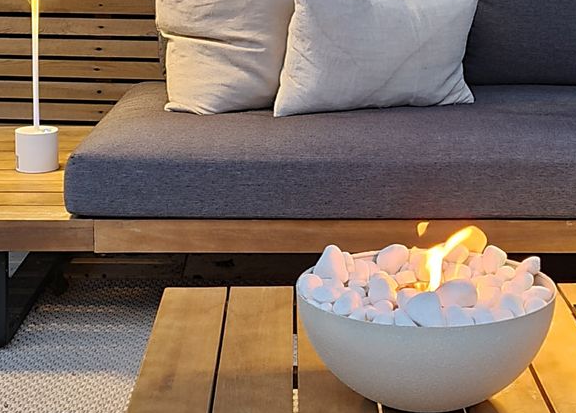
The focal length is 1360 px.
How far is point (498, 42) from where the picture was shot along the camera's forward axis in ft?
11.9

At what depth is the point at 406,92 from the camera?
329cm

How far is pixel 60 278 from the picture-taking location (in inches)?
136

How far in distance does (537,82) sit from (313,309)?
211cm

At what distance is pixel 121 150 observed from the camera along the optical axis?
9.71 ft

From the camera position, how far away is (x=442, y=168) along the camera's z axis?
2940mm

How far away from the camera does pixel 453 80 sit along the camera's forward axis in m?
3.36

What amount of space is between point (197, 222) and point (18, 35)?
2111mm

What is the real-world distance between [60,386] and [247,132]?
70cm

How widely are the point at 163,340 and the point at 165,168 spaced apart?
92 centimetres

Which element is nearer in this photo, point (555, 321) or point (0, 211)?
point (555, 321)

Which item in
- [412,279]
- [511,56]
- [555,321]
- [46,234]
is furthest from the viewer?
[511,56]

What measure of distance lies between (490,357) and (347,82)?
5.39ft

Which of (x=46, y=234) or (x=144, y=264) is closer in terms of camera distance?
(x=46, y=234)

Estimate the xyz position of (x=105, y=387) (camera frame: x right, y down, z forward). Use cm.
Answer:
(-37, 37, 279)

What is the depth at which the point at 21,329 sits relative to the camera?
315 cm

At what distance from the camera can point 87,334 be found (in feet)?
10.2

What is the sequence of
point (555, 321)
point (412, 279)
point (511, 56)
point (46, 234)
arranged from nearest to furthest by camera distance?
point (412, 279) → point (555, 321) → point (46, 234) → point (511, 56)

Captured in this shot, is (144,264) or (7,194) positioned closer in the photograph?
(7,194)

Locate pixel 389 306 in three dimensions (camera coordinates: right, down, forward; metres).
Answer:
(0.13, 0.12, 1.69)

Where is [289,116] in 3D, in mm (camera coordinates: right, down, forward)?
(4, -211, 3200)

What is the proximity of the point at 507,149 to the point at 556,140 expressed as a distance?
116 mm

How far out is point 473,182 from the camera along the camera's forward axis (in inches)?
116
